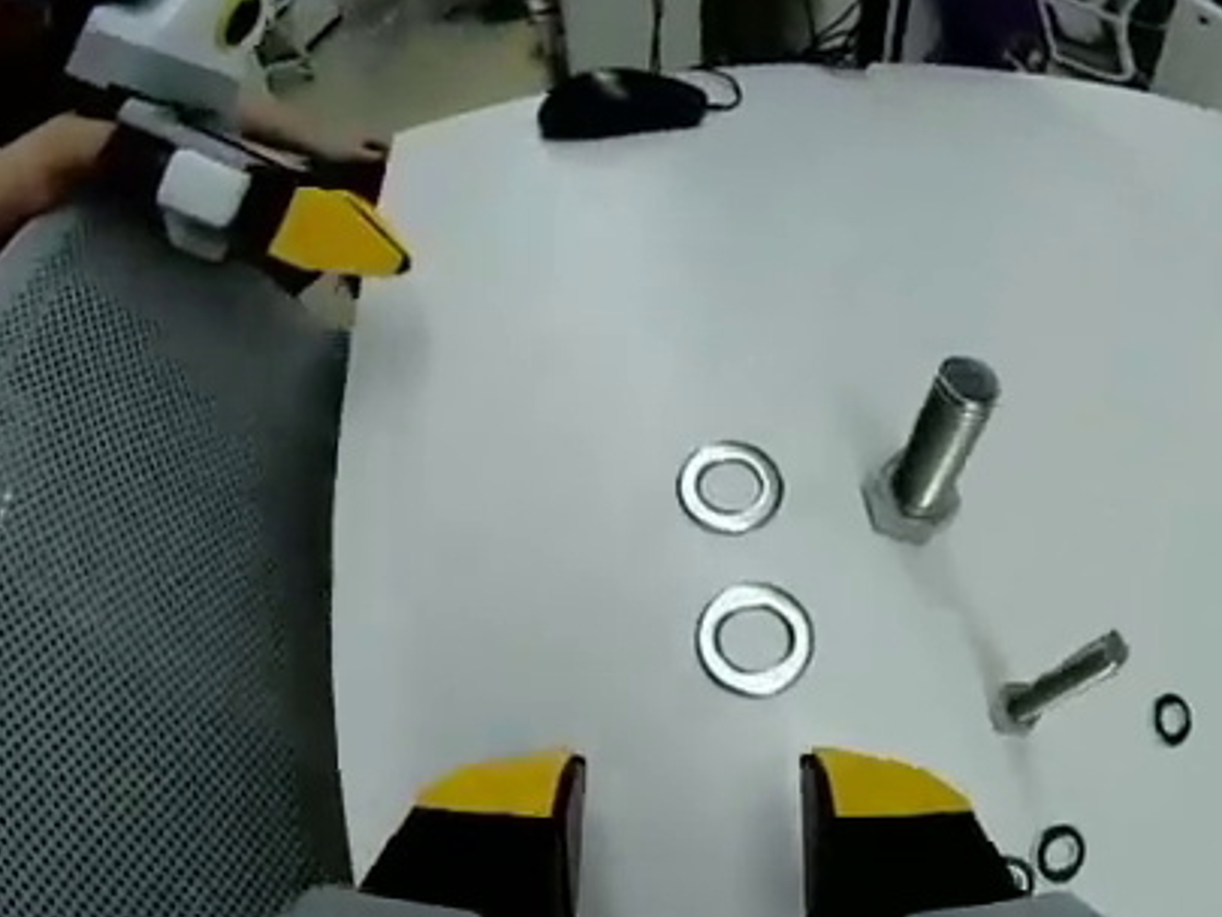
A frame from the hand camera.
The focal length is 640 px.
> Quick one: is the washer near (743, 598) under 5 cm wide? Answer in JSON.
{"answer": true}
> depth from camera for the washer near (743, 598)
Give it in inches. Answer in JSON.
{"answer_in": 7.6}
